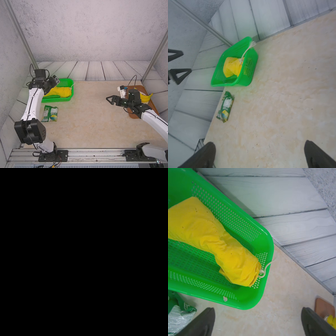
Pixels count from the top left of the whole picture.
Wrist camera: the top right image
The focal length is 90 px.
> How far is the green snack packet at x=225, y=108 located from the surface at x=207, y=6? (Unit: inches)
23.4
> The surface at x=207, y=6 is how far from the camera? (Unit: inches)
24.8
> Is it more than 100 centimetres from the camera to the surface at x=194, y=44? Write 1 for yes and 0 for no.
0
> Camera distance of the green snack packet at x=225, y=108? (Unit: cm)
56.2
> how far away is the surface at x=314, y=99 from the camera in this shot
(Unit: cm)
25.4
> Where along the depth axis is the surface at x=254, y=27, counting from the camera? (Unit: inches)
22.4
